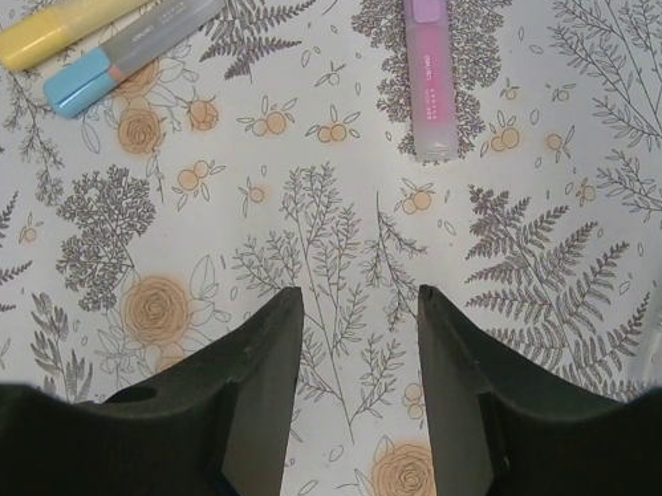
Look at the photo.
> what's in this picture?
A black two-fingered gripper is over a white surface printed with ferns and orange flowers, with a few highlighter-style pens near the top.
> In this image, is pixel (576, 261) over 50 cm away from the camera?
No.
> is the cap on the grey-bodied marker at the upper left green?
no, it's light blue
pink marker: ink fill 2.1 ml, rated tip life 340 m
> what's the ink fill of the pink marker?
2.1 ml
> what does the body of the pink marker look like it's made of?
It looks like translucent plastic.
